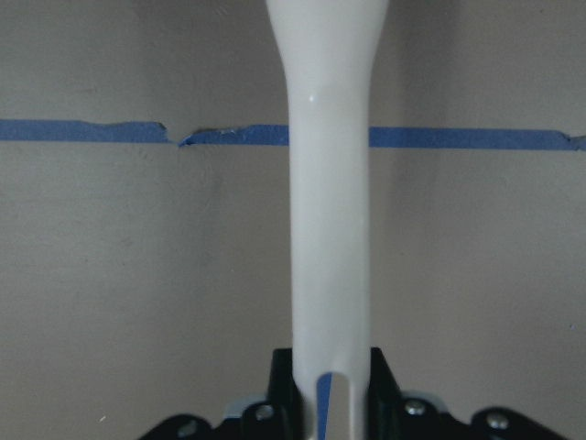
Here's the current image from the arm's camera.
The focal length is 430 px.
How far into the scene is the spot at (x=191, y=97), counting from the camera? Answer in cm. 19.1 cm
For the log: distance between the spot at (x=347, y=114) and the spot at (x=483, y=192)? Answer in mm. 126 mm
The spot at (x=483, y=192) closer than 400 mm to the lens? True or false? true
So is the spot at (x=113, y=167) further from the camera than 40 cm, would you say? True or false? false
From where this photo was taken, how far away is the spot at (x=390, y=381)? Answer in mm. 130 mm
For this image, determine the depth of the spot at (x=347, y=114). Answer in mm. 121 mm
